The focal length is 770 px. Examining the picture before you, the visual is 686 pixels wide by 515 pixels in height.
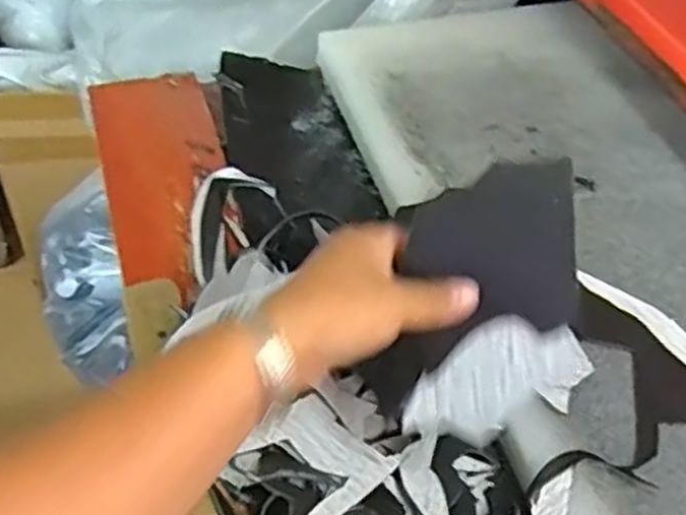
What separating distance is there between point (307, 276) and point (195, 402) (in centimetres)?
9.4

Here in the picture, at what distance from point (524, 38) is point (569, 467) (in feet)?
1.683

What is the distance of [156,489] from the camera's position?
0.343 m

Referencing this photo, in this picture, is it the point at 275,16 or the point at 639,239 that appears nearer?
the point at 639,239

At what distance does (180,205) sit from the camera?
2.215ft

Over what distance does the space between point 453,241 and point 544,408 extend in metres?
0.179

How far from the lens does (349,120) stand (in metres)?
0.779

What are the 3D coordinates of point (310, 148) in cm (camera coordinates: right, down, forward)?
(-3.3, -10.7, 76.2)

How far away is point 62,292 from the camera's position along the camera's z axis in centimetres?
113.2

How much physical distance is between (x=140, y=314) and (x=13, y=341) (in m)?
1.557

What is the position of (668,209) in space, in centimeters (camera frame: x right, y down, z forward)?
(28.1, -4.1, 68.1)

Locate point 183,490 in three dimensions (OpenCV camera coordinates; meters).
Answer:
(-0.075, 0.109, 0.359)

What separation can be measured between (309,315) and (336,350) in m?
0.024

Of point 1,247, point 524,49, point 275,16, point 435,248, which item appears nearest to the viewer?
point 435,248

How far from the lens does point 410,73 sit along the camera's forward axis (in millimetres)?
796

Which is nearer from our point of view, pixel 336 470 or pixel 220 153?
pixel 336 470

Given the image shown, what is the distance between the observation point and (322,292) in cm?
40.2

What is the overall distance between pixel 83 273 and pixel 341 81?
0.522m

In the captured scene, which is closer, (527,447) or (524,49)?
(527,447)

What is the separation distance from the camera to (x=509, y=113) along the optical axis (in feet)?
2.466

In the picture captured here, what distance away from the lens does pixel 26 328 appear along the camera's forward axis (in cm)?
193.2

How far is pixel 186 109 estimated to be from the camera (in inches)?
30.01

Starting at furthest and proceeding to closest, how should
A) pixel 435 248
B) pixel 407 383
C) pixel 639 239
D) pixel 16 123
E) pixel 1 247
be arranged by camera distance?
pixel 1 247 → pixel 16 123 → pixel 639 239 → pixel 407 383 → pixel 435 248
